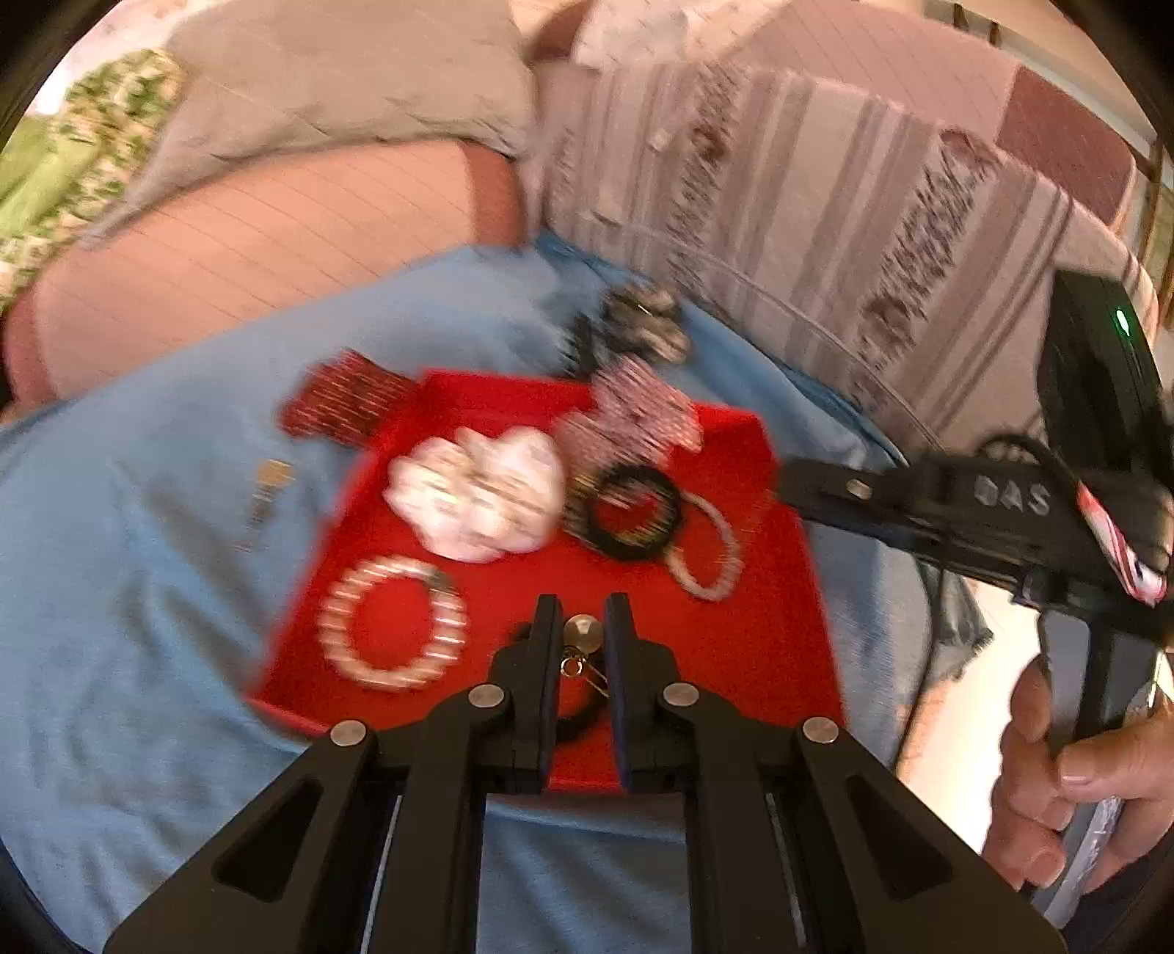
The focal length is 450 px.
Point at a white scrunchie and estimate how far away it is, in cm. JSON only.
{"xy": [478, 498], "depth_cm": 20.5}
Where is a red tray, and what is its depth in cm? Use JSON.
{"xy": [756, 647], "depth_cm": 20.6}
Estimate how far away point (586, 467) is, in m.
0.261
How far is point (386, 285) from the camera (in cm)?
47.2
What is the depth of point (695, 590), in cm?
22.4
